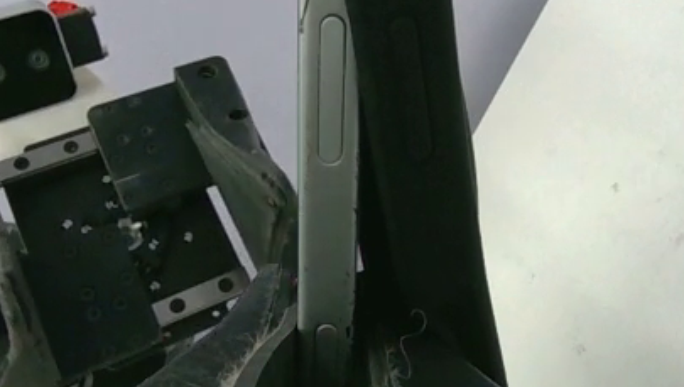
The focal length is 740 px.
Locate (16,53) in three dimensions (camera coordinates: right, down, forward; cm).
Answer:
(-13.4, -5.8, 29.9)

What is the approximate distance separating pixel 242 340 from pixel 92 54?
252mm

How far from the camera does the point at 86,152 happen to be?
293mm

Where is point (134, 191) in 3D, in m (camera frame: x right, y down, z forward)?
(-0.081, -0.001, 0.284)

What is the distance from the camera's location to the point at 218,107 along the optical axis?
285 millimetres

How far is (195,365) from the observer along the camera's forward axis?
0.090m

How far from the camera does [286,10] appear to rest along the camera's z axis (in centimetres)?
70.3

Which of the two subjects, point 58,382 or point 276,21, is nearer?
point 58,382

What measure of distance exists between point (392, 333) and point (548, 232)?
1.674 feet

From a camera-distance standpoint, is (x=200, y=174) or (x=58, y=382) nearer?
(x=58, y=382)

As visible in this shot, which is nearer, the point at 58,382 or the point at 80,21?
the point at 58,382

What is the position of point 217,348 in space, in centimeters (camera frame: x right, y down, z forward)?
(-1.6, 2.0, 9.7)

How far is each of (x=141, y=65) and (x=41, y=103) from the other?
0.398 metres

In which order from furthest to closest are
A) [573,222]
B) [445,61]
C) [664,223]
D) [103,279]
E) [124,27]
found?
1. [124,27]
2. [573,222]
3. [664,223]
4. [103,279]
5. [445,61]

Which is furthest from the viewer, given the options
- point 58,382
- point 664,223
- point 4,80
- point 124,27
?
point 124,27

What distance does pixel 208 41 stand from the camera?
69.8cm

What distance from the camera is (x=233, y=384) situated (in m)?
0.084

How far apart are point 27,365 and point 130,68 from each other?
50.0 cm

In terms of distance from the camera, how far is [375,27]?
85 millimetres

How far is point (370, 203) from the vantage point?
0.098 metres

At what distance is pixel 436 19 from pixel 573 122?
0.554m

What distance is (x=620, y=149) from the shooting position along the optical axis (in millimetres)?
544

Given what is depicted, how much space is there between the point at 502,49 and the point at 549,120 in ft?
0.506
